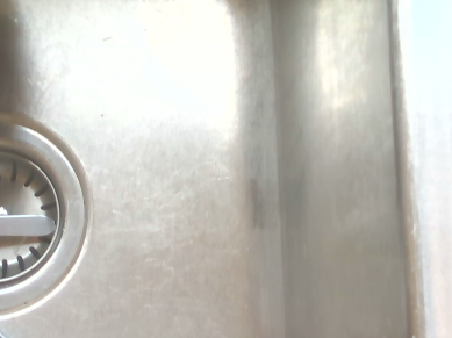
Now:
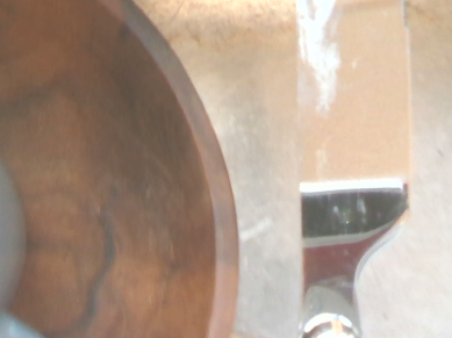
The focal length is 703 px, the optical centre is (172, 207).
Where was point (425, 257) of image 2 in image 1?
[127, 84]
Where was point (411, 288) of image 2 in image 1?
[117, 100]
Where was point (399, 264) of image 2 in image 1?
[112, 86]
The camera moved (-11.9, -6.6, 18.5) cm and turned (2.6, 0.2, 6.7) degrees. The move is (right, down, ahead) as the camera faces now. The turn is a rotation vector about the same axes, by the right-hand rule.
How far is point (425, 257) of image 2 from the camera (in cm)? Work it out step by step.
Match in image 1: (127, 84)
Lens distortion: small
Without the rotation = (127, 84) rotated by (-2.6, -0.2, -6.7) degrees = (113, 123)
Disparity in x = 113 − 425 = -312 px
Pixels from centre = 113 − 172 = -59 px
Depth = (focal length × move right − pixels from centre × move ahead) / disparity = (703 × (-11.9) − (-59) × 18.5) / (-312) = (-8365.7 − (-1091.5)) / (-312) = -7274.2 / (-312) = 23.3 cm
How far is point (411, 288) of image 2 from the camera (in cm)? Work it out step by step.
Match in image 1: (117, 100)
Lens distortion: small
Without the rotation = (117, 100) rotated by (-2.6, -0.2, -6.7) degrees = (105, 140)
Disparity in x = 105 − 411 = -306 px
Pixels from centre = 105 − 172 = -67 px
Depth = (focal length × move right − pixels from centre × move ahead) / disparity = (703 × (-11.9) − (-67) × 18.5) / (-306) = (-8365.7 − (-1239.5)) / (-306) = -7126.2 / (-306) = 23.3 cm
